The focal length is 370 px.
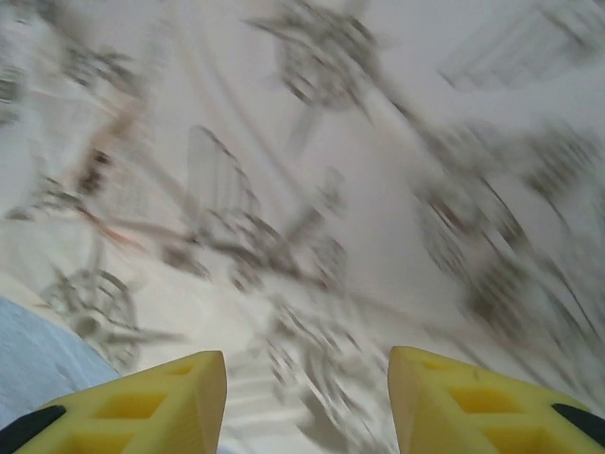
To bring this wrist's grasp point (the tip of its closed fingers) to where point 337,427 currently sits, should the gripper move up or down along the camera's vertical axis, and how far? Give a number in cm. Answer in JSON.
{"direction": "down", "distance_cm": 5.8}

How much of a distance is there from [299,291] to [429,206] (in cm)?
7.6

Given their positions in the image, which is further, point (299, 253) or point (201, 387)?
point (299, 253)

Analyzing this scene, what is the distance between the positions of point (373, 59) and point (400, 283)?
119 mm

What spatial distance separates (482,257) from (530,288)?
0.02 meters

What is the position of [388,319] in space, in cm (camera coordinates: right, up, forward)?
(3.9, -4.3, 17.1)

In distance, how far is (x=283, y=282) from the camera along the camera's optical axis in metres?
0.19

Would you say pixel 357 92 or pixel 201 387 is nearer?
pixel 201 387

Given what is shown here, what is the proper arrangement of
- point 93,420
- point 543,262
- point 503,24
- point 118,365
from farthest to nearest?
1. point 118,365
2. point 503,24
3. point 543,262
4. point 93,420

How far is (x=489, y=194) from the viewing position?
16.9 centimetres

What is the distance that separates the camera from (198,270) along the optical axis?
0.681ft

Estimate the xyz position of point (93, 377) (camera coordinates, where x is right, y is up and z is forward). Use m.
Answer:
(-0.127, -0.090, 0.220)

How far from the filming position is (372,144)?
0.19 meters

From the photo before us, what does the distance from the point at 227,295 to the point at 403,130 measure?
12.6 centimetres

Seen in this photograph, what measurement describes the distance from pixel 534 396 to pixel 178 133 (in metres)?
0.22

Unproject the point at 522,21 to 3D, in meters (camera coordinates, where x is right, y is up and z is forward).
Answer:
(0.106, 0.100, 0.177)

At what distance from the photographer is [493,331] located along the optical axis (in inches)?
6.26

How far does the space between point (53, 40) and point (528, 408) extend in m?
0.36

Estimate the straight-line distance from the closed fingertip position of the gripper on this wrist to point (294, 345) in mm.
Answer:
93

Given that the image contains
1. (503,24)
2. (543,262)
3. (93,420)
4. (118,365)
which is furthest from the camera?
(118,365)

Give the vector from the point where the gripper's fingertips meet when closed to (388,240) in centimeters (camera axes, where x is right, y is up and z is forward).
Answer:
(4.0, 2.9, 8.3)

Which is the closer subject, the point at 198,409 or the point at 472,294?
the point at 198,409

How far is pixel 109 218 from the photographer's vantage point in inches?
9.27

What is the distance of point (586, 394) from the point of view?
5.76 inches

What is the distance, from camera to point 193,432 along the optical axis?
0.232 ft

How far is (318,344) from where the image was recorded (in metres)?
0.18

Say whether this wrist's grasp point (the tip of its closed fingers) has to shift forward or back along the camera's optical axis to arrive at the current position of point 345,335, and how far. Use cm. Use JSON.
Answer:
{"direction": "forward", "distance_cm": 8.3}
